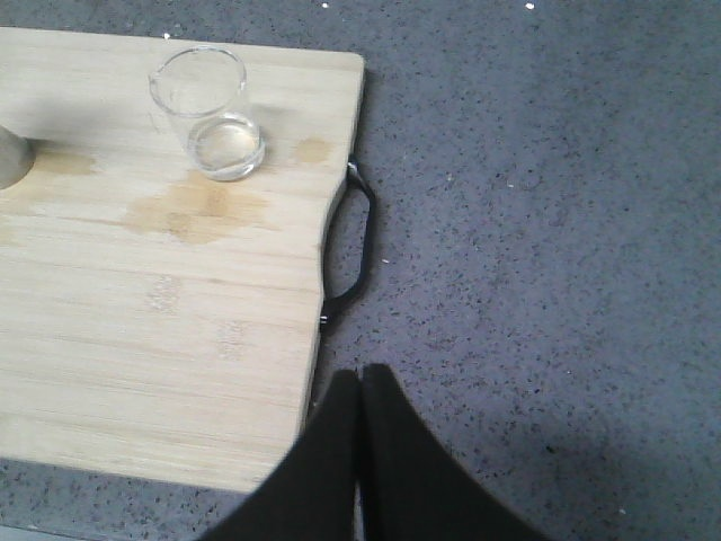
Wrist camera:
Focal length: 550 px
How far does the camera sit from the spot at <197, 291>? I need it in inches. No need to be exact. about 12 inches
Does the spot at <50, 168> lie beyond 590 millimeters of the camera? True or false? false
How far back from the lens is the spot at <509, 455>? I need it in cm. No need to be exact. about 27 centimeters
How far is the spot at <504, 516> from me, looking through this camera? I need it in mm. about 65 millimeters
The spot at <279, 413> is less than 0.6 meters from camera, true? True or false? true
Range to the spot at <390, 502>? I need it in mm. about 69 millimeters
